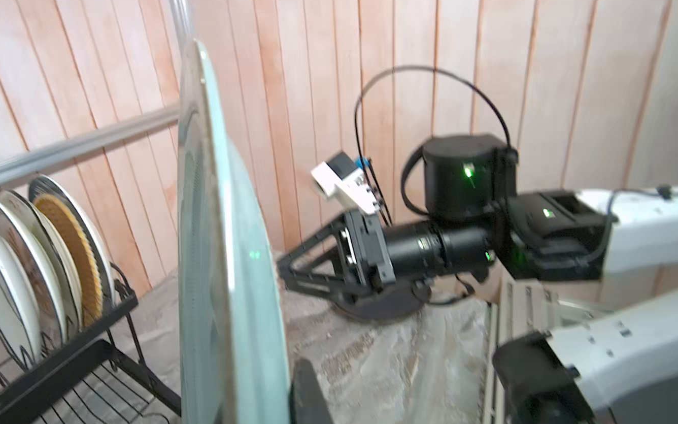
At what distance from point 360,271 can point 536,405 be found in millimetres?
274

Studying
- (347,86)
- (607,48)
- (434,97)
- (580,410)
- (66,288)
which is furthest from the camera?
(347,86)

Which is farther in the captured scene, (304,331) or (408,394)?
(304,331)

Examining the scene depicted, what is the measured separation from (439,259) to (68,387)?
0.633 metres

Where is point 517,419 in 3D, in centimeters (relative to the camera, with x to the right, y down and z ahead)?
(20.0, 22.4, 46.7)

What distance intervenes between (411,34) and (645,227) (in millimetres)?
464

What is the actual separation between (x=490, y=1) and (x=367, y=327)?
0.572 meters

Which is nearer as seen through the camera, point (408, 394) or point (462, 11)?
point (408, 394)

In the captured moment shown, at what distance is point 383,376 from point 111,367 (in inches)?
19.72

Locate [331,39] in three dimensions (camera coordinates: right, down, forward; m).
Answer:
(-0.021, -0.339, 0.706)

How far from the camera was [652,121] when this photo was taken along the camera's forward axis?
61.3 cm

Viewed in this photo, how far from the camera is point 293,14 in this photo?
70.9 cm

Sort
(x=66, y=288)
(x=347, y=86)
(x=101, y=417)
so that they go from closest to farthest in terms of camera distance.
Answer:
(x=66, y=288) → (x=101, y=417) → (x=347, y=86)

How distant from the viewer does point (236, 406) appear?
0.061 metres

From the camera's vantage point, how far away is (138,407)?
0.538m

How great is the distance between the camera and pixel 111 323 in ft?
1.216

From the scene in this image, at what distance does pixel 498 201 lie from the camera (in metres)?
0.339

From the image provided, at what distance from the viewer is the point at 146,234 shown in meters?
0.794

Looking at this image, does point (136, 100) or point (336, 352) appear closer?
point (336, 352)

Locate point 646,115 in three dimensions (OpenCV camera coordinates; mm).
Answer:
(452, -142, 612)

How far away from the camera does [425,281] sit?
1.158ft

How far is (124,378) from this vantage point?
584 millimetres

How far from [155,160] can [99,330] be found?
53.5cm
